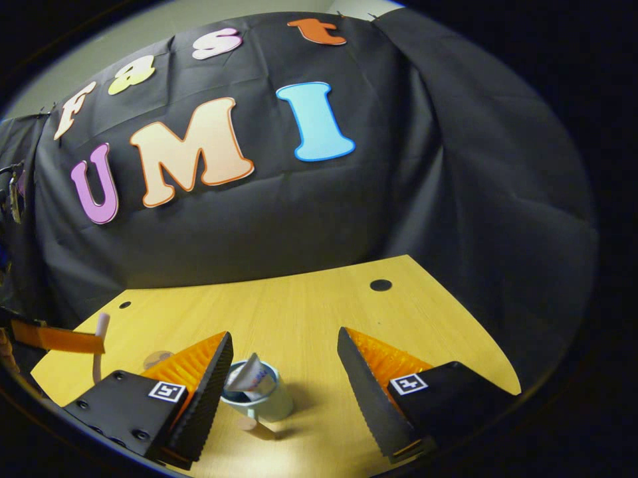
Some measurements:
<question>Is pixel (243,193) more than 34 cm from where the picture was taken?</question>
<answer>yes</answer>
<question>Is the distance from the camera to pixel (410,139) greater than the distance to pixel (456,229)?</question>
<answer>no</answer>
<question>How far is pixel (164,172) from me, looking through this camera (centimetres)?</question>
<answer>48.0 cm</answer>
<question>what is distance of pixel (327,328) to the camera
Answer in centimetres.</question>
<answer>37.5 cm</answer>
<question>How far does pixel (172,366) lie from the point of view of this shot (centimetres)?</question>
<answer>7.4 cm</answer>
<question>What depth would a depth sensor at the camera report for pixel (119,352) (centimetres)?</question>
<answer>26.1 cm</answer>
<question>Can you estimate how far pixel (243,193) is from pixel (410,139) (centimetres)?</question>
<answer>55.2 cm</answer>
